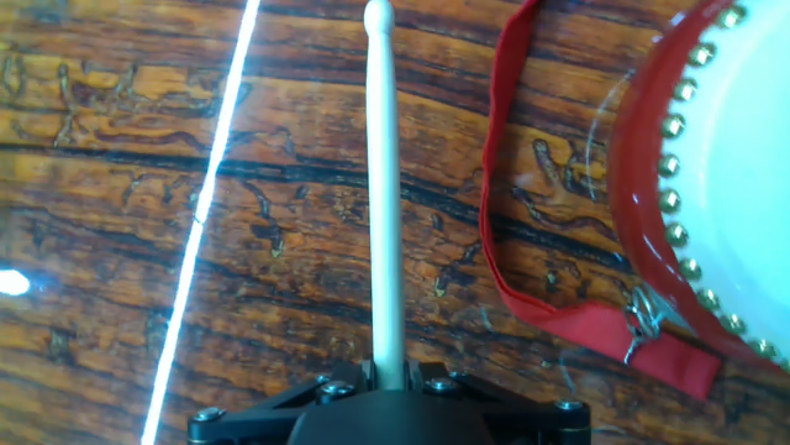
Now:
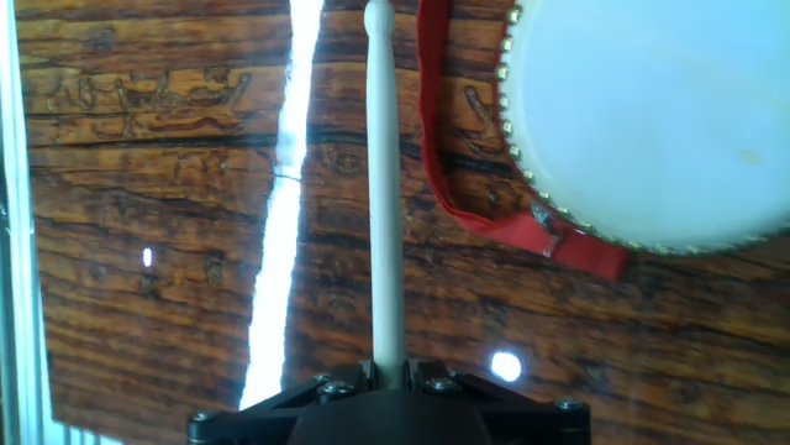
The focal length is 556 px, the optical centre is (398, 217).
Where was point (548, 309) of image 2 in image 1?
[607, 425]
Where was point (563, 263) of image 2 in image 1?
[637, 370]
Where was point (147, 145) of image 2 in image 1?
[89, 156]
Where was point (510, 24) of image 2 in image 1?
[694, 62]
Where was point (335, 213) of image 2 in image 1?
[339, 275]
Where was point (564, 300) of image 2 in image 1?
[629, 416]
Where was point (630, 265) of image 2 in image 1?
[716, 379]
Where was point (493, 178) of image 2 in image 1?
[555, 255]
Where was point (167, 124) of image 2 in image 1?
[123, 133]
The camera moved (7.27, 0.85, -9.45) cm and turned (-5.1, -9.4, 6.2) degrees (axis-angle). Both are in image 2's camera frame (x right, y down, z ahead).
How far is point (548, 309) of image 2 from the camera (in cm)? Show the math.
In image 1: (607, 425)
Lens distortion: small
With the camera's turn undone = (607, 425) rotated by (5.1, 9.4, -6.2) degrees = (732, 355)
Disparity in x = 732 − 548 = 184 px
Pixels from centre = 732 − 398 = 334 px
Depth = (focal length × move right − pixels from centre × move ahead) / disparity = (556 × 7.27 − 334 × (-9.45)) / 184 = (4042.12 − (-3156.3)) / 184 = 7198.42 / 184 = 39.1 cm
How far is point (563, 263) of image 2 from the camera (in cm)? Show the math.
In image 1: (637, 370)
Lens distortion: small
With the camera's turn undone = (637, 370) rotated by (5.1, 9.4, -6.2) degrees = (762, 296)
Disparity in x = 762 − 563 = 199 px
Pixels from centre = 762 − 398 = 364 px
Depth = (focal length × move right − pixels from centre × move ahead) / disparity = (556 × 7.27 − 364 × (-9.45)) / 199 = (4042.12 − (-3439.8)) / 199 = 7481.92 / 199 = 37.6 cm
